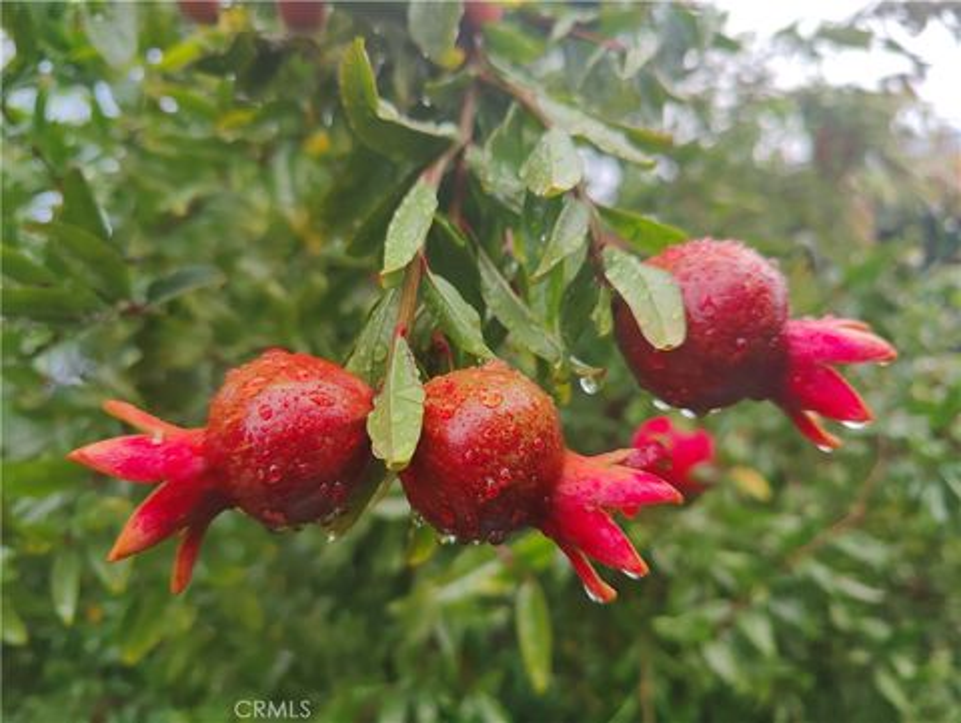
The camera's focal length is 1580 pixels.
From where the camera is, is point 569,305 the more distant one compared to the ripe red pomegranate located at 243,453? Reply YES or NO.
YES.
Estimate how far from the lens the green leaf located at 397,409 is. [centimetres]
About 36.1 centimetres.
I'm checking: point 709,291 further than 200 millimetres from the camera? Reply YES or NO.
YES.
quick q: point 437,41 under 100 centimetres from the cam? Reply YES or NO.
YES.
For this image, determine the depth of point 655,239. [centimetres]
About 45.6 centimetres.
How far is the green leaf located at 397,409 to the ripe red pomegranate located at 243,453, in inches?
About 1.5 inches.
